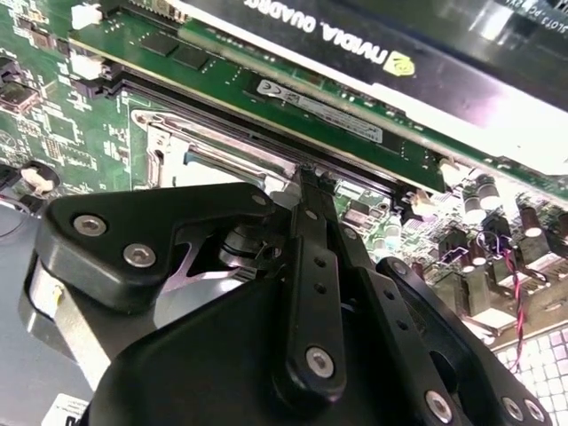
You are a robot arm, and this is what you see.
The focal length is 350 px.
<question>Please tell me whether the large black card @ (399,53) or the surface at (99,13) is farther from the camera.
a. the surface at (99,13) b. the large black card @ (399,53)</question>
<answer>a.</answer>
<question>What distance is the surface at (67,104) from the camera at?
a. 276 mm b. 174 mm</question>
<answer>b.</answer>
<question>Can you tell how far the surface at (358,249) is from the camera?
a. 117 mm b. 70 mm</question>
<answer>a.</answer>
